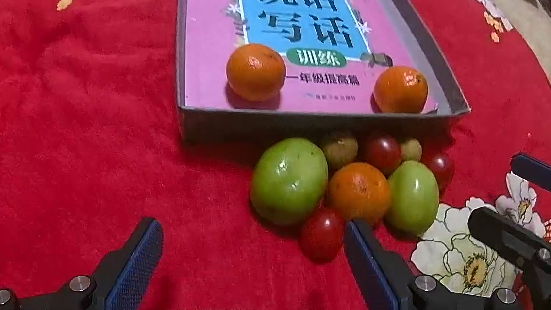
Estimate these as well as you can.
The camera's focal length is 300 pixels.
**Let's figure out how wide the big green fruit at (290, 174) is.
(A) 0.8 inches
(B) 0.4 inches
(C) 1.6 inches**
(C) 1.6 inches

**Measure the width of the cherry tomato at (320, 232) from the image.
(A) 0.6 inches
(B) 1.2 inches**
(B) 1.2 inches

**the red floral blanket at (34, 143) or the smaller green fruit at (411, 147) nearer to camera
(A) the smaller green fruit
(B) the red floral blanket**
(B) the red floral blanket

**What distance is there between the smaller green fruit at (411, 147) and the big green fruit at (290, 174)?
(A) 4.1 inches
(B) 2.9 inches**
(A) 4.1 inches

